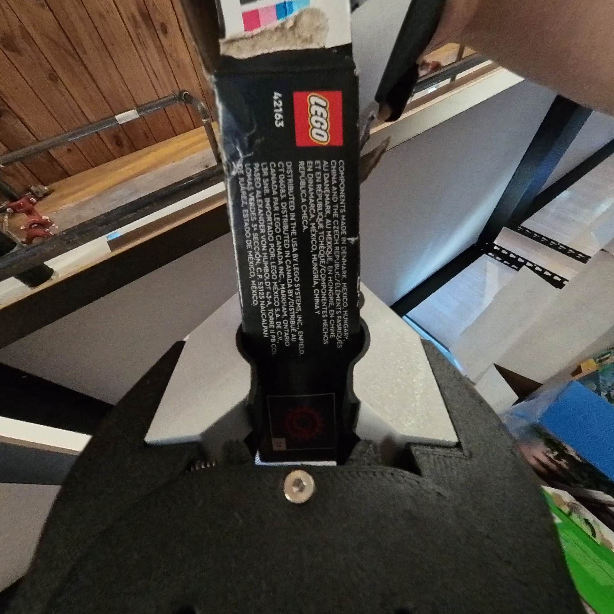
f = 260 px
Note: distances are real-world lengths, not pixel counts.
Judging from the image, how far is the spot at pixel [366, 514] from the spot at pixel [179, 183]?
About 54.3 in.
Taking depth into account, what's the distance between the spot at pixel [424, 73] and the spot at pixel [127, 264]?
About 89.2 in.
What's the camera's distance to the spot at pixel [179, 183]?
About 45.3 in.
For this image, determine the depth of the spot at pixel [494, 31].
About 6.5 in.
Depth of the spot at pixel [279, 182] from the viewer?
About 3.1 in.
